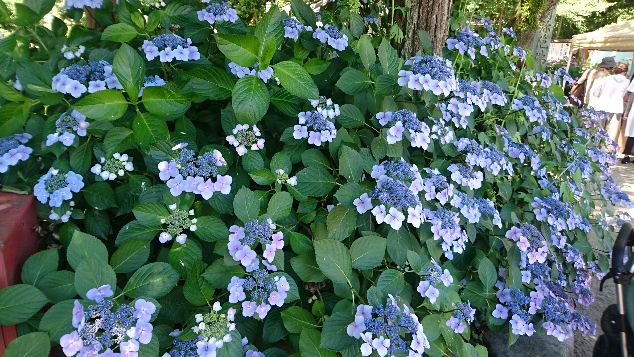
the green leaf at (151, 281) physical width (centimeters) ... 7.4
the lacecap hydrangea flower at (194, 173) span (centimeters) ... 16.1
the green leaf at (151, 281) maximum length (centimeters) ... 11.9
